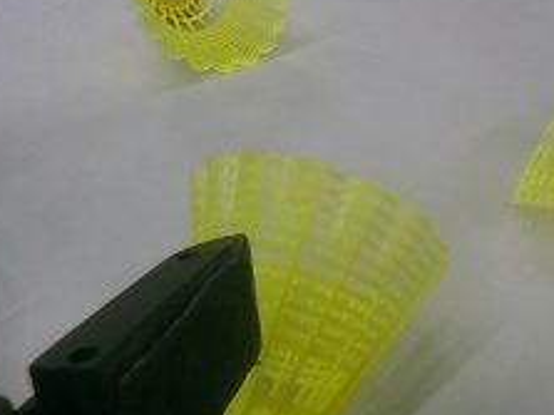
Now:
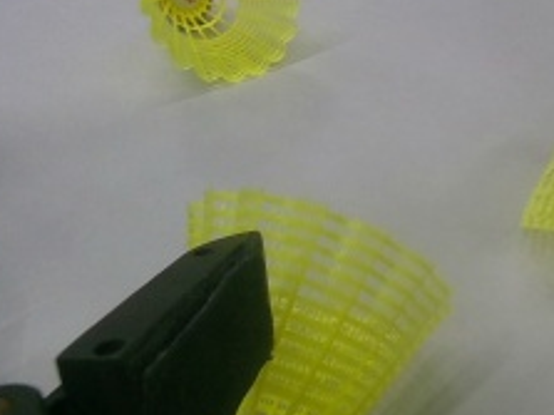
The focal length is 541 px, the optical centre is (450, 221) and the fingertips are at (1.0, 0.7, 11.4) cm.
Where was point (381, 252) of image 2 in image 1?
[381, 208]
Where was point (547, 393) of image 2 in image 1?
[543, 359]
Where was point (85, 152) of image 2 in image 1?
[79, 141]
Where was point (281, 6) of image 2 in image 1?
out of view
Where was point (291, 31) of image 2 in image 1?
[281, 23]
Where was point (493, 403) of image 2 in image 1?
[490, 369]
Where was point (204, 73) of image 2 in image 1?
[195, 63]
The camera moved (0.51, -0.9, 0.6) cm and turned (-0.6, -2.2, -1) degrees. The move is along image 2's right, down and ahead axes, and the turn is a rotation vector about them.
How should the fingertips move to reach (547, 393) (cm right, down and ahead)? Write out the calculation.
Match in image 1: (543, 359)
Lens distortion: small
Corrected for the turn = (543, 359) rotated by (0.6, 2.2, 1) degrees = (562, 356)
Disparity in y = 356 − 393 = -37 px
Pixels from centre = 356 − 221 = 135 px
Depth = (focal length × move down − pixels from centre × move ahead) ÷ disparity = (541 × (-0.9) − 135 × 0.6) ÷ (-37) = (-486.9 − 81) ÷ (-37) = -567.9 ÷ (-37) = 15.3 cm
Right of the camera = (x − centre x) × depth ÷ focal length = (547 − 450) × 15.3 ÷ 541 = 2.7 cm
Down from the camera = (y − centre y) × depth ÷ focal length = (393 − 221) × 15.3 ÷ 541 = 4.9 cm
Offset = (right, down, depth) − fingertips = (2.7, 4.9, 15.3) − (1.0, 0.7, 11.4) = (1.7, 4.2, 3.9) cm
If I closed now, would that point be between the fingertips? no
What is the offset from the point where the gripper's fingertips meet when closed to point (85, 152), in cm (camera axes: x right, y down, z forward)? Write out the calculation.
Match in image 1: (79, 141)
Lens distortion: small
Corrected for the turn = (79, 141) rotated by (0.6, 2.2, 1) degrees = (110, 131)
Disparity in x = 110 − 85 = 25 px
Pixels from centre = 110 − 450 = -340 px
Depth = (focal length × move right − pixels from centre × move ahead) ÷ disparity = (541 × 0.51 − (-340) × 0.6) ÷ 25 = (275.91 − (-204)) ÷ 25 = 479.91 ÷ 25 = 19.2 cm
Right of the camera ≈ -13.1 cm
Down from the camera ≈ -2.5 cm
Offset = (right, down, depth) − fingertips = (-13.1, -2.5, 19.2) − (1.0, 0.7, 11.4) = (-14.1, -3.2, 7.8) cm
If I closed now, would that point be between the fingertips? no
